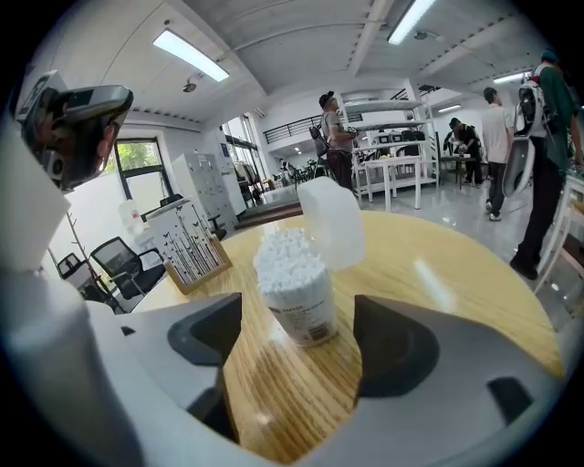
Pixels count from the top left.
[request] What depth does the camera see pixel <238, 223> at? Give it in m.
[reply] approximately 3.31 metres
[request] What's the distance to pixel <243, 220> from the camera position? Give it in m.
[reply] approximately 3.36 metres
[request] What's the straight distance from pixel <422, 185> over to pixel <243, 220>? Give it in m.
[reply] approximately 4.38 metres
[request] Could you work out the distance between pixel <338, 134> and pixel <271, 211>? Give it in m.
[reply] approximately 2.22 metres
[request] What's the depth of pixel <271, 211> in this frame? Give it in m.
[reply] approximately 3.21 metres
[request] In this picture, how far from the camera is pixel <273, 214>? Give it in m.
[reply] approximately 3.10 metres
